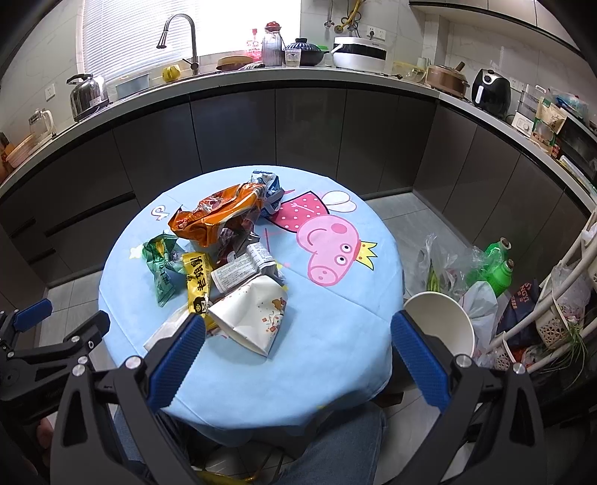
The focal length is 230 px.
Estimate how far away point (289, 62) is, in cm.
83.7
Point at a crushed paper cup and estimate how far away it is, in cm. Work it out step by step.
Position in the image: (254, 317)
Edge pixels: (227, 295), (280, 325)
Size in the image = sqrt((280 - 227)^2 + (325 - 295)^2) = 61 px
Actual size ≈ 7.2 cm
Distance = focal length * actual size / size in the image = 230 * 7.2 / 61 = 27.1 cm
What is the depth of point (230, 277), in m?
0.283
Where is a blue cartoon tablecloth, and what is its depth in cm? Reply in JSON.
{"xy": [335, 336], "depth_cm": 27.7}
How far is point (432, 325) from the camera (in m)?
0.481
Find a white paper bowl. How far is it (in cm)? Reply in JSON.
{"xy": [444, 321], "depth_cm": 44.4}
